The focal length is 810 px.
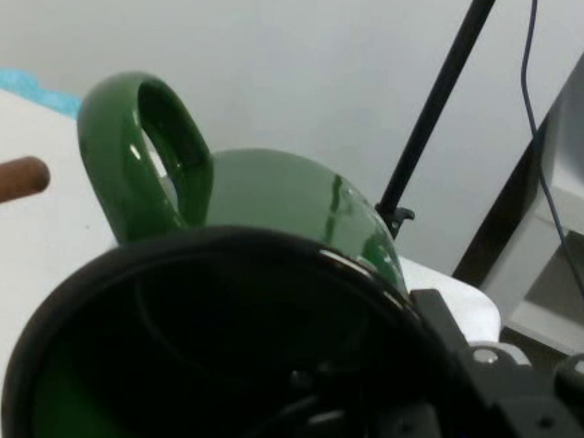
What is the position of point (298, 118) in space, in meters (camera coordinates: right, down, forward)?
(0.009, -0.138, 1.124)

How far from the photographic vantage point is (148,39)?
1.074 metres

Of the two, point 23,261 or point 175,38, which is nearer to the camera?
point 23,261

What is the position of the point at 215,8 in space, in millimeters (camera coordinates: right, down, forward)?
(-97, -267, 1038)

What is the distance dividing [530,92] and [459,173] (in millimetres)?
153

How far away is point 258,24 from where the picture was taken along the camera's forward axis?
3.430ft

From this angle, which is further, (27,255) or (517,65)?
(517,65)

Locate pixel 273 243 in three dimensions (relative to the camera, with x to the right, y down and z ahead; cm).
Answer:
(-0.3, 0.4, 13.9)

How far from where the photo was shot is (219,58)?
107.9 cm

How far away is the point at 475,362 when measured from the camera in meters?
0.149

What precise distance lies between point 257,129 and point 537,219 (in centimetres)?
40.8

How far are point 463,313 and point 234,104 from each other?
0.549m

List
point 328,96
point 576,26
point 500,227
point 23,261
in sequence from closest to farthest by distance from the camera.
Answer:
point 23,261 → point 576,26 → point 328,96 → point 500,227

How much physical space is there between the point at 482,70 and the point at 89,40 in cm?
51.2

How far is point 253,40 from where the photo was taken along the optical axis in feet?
3.476

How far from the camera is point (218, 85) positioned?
3.626 feet

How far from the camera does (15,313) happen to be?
1.725 ft

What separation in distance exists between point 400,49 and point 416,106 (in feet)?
0.285

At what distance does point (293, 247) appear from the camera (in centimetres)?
13.9

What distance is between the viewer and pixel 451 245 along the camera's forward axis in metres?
1.210

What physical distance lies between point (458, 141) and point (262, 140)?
0.270m

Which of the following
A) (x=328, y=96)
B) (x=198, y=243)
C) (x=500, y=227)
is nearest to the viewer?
(x=198, y=243)

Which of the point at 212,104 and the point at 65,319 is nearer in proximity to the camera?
the point at 65,319
